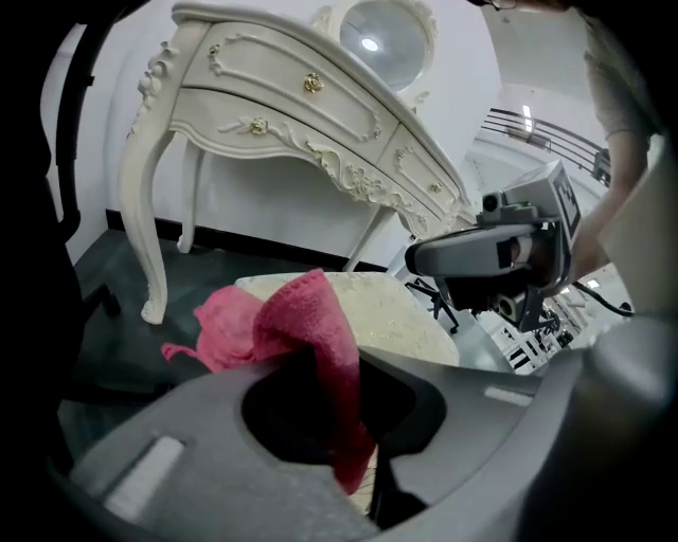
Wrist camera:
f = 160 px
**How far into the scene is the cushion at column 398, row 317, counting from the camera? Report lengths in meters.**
0.236 m.

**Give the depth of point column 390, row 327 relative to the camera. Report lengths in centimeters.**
20.8 cm.

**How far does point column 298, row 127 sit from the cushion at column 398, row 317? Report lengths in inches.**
14.1 in.

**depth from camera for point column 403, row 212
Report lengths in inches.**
17.5 in.

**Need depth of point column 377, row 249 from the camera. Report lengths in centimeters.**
118.3 cm.

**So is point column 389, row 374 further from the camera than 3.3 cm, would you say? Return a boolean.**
True

